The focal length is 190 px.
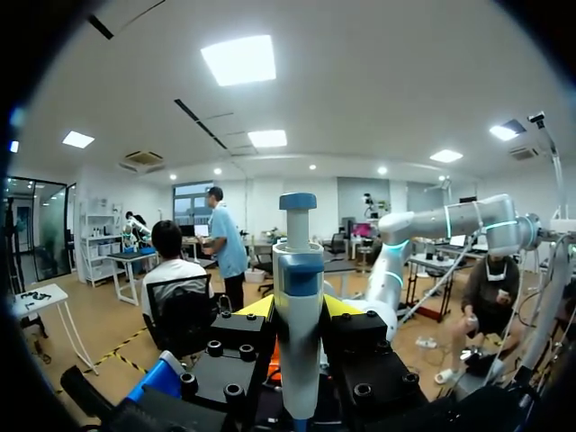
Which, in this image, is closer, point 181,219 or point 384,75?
point 384,75

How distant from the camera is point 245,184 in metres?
5.336

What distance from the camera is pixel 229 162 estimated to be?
12.559 feet

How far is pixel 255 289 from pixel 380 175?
4.530 metres

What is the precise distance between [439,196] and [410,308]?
5.290 metres

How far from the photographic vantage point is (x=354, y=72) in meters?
1.350

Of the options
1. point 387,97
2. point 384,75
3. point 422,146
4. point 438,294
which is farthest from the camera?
point 422,146

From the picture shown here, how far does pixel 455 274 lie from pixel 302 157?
440.1 cm

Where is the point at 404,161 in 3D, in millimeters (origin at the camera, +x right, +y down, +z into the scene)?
(2547, -1507, 3849)

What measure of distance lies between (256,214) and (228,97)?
3.659m

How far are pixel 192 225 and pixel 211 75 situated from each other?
479.8 centimetres

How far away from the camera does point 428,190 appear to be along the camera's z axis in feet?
16.730

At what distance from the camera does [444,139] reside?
240.5 centimetres

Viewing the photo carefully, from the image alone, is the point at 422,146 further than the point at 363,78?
Yes

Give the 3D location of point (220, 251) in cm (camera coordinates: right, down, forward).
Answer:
(-73.5, 25.3, 170.9)

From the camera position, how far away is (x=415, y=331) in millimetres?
1601

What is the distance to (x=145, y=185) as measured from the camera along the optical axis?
13.425ft

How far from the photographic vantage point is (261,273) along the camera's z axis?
11.995 ft

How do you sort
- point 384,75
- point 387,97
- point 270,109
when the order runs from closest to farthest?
1. point 384,75
2. point 387,97
3. point 270,109

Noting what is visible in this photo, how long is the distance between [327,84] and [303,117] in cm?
79.5

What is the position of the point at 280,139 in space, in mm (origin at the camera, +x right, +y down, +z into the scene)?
(-280, -1431, 2949)

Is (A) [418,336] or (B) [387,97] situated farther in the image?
(B) [387,97]

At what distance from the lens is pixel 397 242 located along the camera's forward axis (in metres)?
0.554
